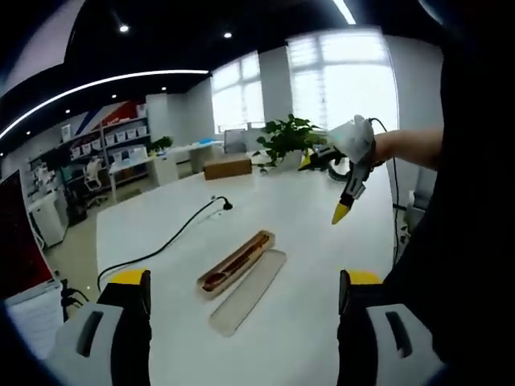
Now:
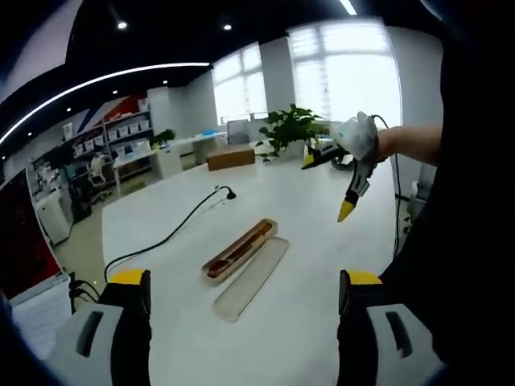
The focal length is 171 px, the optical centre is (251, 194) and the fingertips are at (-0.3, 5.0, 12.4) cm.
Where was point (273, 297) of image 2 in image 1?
[271, 310]
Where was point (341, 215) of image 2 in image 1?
[335, 217]
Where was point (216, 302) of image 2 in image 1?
[213, 316]
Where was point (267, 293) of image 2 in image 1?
[265, 307]
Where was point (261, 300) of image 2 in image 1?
[258, 314]
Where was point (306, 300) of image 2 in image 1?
[304, 311]
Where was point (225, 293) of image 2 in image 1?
[222, 307]
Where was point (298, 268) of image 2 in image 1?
[295, 280]
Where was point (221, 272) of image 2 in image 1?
[217, 285]
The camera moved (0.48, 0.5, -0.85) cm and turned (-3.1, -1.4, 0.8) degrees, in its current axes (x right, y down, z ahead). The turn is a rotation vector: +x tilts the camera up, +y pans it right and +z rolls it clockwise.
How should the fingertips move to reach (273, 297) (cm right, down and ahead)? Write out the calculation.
Same point in image 1: (271, 310)
Lens distortion: too large to triangulate
Depth by eye ≈ 28.5 cm
Right of the camera ≈ 4.4 cm
Down from the camera ≈ 19.9 cm
Offset = (right, down, depth) − fingertips = (4.4, 19.9, 28.5) − (-0.3, 5.0, 12.4) = (4.7, 14.9, 16.1) cm
Between the fingers? no
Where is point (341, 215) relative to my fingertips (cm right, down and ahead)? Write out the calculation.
Same point in image 1: (335, 217)
Lens distortion: small
Without the rotation = (335, 217) rotated by (3.1, 1.4, -0.8) degrees = (340, 207)
Shift in y = 207 − 215 = -8 px, too small to triangulate
Depth by eye ≈ 30.2 cm
Right of the camera ≈ 17.9 cm
Down from the camera ≈ 4.1 cm
Offset = (right, down, depth) − fingertips = (17.9, 4.1, 30.2) − (-0.3, 5.0, 12.4) = (18.2, -0.9, 17.8) cm
Between the fingers? no
